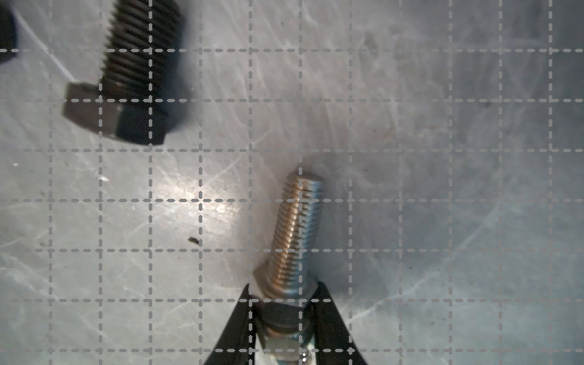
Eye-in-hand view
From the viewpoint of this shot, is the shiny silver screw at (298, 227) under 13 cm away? yes
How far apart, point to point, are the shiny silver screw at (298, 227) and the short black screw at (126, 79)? roughly 6.7 cm
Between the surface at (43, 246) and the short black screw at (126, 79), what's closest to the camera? the short black screw at (126, 79)
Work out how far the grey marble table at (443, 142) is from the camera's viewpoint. roughly 7.6 cm
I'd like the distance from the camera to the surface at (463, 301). roughly 9.8 cm
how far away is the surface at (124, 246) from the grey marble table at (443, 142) roughly 14.0 cm
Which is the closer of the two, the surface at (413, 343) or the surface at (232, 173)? the surface at (232, 173)
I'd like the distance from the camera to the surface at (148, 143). roughly 6.3 cm
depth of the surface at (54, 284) roughly 10.2 cm
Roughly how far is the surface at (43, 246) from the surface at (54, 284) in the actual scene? roughly 2.1 cm
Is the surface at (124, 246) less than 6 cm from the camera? no
